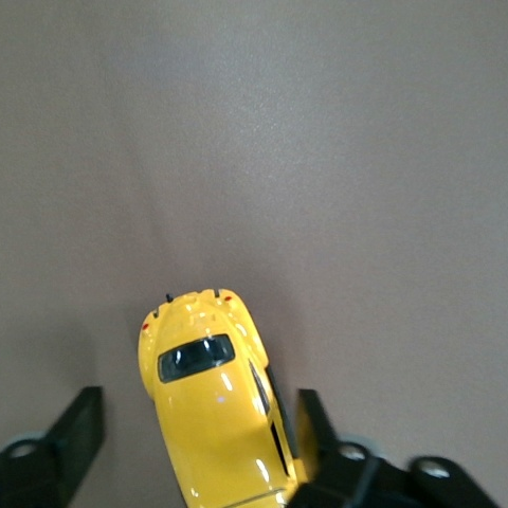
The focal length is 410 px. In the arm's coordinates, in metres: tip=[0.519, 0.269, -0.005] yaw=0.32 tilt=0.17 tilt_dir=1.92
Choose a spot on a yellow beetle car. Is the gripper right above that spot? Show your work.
Yellow beetle car: at (202, 357)
Spot straight below the gripper: (203, 404)
Gap right in the picture ≈ 0.002 m
Gap up in the picture ≈ 0.025 m
Picture right, in the arm's axes = (cos(yaw), sin(yaw)) = (cos(0.32), sin(0.32)) = (0.949, 0.315)
Picture up, in the arm's axes = (-sin(yaw), cos(yaw)) = (-0.315, 0.949)
Move = gap right * picture right + gap up * picture up = 0.002 * (0.949, 0.315) + 0.025 * (-0.315, 0.949) = (-0.006, 0.024) m
New position = tip + move = (0.519, 0.269) + (-0.006, 0.024) = (0.513, 0.293) m
Distance to move = sqrt((-0.006)^2 + 0.024^2) = 0.025 m
Lined up (within 0.02 m)? 0.025 >= 0.02, so no
